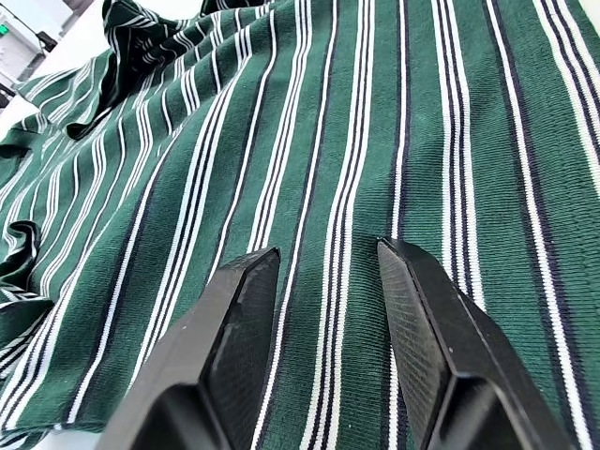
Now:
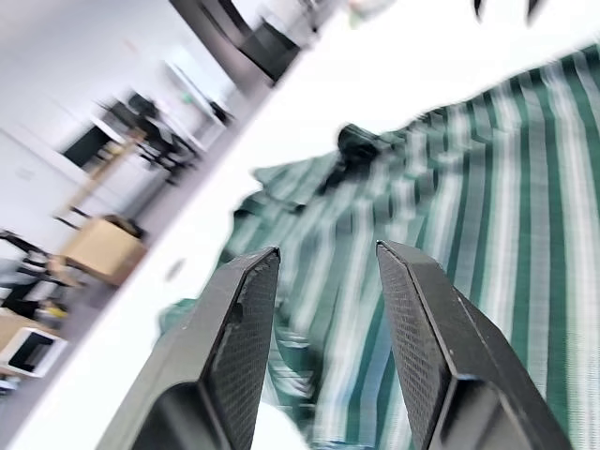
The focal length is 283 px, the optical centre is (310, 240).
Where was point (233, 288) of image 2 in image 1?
on the gripper
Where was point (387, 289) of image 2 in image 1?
on the gripper
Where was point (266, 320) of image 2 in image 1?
on the gripper
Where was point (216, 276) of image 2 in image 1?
on the gripper
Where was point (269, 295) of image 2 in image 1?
on the gripper
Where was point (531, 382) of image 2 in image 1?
on the gripper
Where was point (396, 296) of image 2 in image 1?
on the gripper
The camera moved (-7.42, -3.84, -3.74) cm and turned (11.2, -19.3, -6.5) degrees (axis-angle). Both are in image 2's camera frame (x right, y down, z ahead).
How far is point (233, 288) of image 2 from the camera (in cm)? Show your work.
Same point in image 1: it moves with the camera, so can't triangulate
Estimated depth: about 6.8 cm
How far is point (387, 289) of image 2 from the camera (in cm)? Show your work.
Same point in image 1: it moves with the camera, so can't triangulate
Estimated depth: about 9.4 cm
